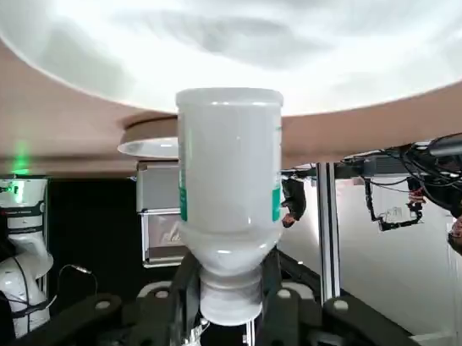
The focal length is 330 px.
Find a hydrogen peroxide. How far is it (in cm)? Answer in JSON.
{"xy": [229, 189], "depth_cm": 12.4}
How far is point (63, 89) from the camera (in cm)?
21.1
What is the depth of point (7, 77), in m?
0.19
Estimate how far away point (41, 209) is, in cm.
124.0
